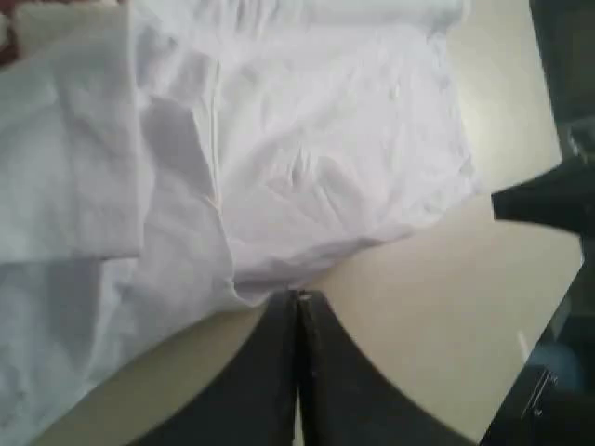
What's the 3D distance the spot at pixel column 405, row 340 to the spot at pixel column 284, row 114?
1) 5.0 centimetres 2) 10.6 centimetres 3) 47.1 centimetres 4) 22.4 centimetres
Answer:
4
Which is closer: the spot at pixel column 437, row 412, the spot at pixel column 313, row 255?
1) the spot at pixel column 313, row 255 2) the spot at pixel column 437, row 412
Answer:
1
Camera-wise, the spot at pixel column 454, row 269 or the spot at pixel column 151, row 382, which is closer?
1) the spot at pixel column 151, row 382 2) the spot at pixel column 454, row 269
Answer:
1
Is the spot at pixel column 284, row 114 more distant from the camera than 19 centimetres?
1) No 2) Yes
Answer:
2
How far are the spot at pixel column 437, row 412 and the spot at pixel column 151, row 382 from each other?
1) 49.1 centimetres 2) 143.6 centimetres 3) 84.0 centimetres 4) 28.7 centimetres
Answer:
4
